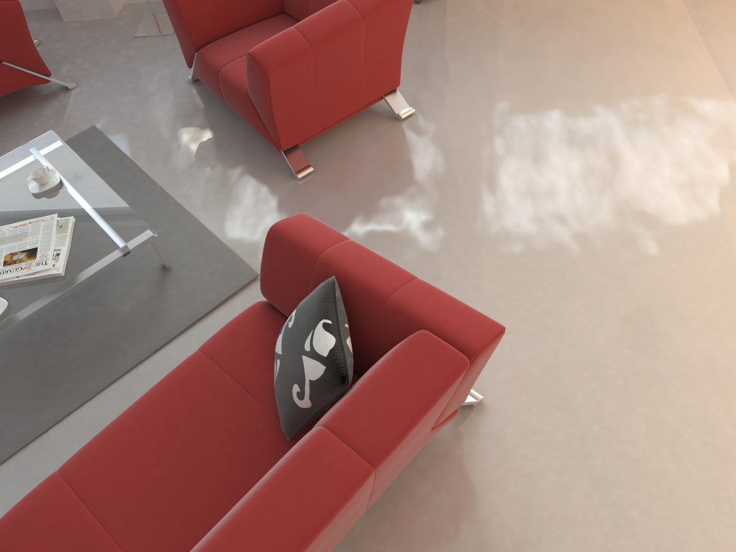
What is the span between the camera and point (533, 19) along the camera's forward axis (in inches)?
164

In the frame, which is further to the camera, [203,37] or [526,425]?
[203,37]

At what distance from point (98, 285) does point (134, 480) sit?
1318mm

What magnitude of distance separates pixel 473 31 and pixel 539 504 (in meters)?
3.05

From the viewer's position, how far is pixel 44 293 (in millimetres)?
2686

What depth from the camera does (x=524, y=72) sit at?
3.82 m

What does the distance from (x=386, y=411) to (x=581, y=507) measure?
0.97m

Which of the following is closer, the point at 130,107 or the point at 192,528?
the point at 192,528

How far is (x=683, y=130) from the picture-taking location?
11.1 ft

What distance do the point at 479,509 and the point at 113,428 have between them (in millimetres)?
1299

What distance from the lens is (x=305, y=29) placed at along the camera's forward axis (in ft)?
10.0

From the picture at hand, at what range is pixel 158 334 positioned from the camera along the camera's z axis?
2.85 meters

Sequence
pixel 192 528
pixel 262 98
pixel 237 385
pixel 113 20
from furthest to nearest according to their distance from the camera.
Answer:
pixel 113 20
pixel 262 98
pixel 237 385
pixel 192 528

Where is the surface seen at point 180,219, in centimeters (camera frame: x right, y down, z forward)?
(-97, -29, 330)

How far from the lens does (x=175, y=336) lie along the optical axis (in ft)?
9.31

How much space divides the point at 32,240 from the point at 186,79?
1.70m

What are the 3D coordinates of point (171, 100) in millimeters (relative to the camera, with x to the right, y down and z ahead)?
(-1223, -1093, 3972)

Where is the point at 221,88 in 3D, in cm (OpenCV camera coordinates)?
(-81, -103, 351)

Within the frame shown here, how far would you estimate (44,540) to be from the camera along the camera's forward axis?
1.94 meters

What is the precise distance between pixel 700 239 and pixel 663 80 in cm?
121

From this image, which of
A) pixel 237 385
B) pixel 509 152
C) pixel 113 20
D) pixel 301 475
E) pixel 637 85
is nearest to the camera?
pixel 301 475

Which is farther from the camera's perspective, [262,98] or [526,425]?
[262,98]

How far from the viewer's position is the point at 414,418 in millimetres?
1707
